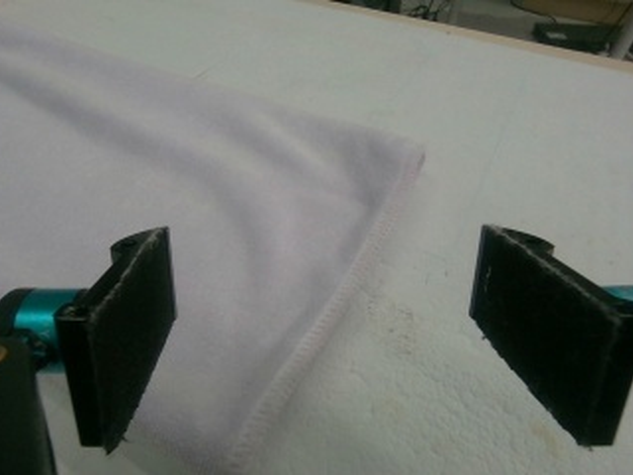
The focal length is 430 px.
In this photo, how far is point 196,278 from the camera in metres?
0.183

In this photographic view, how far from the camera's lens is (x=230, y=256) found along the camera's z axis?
0.193 m

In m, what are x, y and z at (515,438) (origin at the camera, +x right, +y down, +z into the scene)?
(0.065, 0.066, 0.148)

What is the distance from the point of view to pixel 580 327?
74 millimetres

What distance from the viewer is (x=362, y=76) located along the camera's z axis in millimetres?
315

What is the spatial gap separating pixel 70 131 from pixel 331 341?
0.679 ft

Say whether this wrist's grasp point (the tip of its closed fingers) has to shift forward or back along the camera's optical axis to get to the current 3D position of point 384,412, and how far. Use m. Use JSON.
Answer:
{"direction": "forward", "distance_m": 0.037}

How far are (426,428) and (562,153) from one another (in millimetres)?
193

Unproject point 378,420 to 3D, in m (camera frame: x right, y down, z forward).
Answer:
(0.021, 0.062, 0.148)

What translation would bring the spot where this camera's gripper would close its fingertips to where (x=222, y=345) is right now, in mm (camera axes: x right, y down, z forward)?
(-35, 35, 49)

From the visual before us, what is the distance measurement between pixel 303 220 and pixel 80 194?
0.384ft

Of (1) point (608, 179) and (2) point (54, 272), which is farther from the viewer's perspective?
(1) point (608, 179)

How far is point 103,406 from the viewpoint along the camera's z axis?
0.068 metres

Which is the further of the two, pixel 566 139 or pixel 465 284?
pixel 566 139

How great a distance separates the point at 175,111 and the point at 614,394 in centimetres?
26.6

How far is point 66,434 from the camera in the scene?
13.2 centimetres

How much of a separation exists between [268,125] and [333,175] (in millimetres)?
61

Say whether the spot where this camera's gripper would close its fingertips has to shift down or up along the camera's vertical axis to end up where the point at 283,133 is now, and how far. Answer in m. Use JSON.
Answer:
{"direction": "up", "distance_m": 0.070}

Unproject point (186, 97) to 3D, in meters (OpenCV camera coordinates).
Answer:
(-0.088, -0.094, 0.284)

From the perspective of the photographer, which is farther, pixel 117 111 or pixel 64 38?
pixel 64 38

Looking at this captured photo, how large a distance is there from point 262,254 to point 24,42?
30.3 centimetres

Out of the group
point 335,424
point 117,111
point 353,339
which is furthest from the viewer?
point 117,111

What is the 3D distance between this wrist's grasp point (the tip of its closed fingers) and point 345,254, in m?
0.086

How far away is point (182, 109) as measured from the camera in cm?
27.3

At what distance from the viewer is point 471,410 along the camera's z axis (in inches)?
6.01

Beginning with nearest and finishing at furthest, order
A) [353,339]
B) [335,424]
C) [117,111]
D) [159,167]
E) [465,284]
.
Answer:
[335,424], [353,339], [465,284], [159,167], [117,111]

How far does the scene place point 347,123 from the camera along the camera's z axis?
0.885 feet
